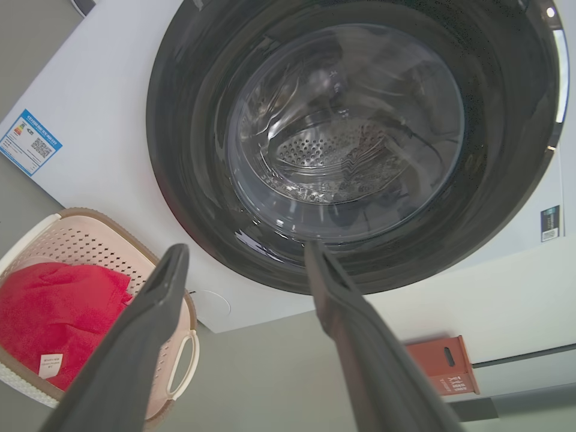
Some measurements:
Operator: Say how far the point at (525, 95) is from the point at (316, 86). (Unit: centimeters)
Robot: 21.3 centimeters
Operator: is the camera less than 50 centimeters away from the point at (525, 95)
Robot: yes
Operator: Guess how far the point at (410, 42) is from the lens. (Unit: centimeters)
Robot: 31.0 centimeters
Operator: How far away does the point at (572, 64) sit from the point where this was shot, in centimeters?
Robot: 29.3 centimeters
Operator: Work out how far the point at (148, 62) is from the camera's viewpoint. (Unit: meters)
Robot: 0.322 meters
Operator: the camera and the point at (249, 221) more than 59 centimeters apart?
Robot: no
